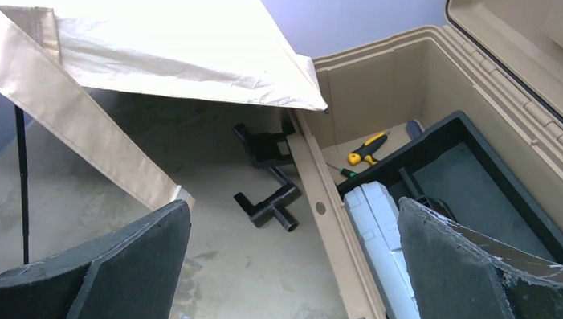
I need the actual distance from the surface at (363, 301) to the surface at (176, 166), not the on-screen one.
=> Looks like 46.2 cm.
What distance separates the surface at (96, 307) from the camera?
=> Roughly 8.0 cm from the viewpoint.
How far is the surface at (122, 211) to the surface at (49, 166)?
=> It comes to 23.4 cm.
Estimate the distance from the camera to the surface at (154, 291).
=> 11.2 cm.
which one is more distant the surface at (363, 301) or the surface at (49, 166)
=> The surface at (49, 166) is deeper.
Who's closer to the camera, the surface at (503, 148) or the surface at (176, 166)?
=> Going with the surface at (503, 148).
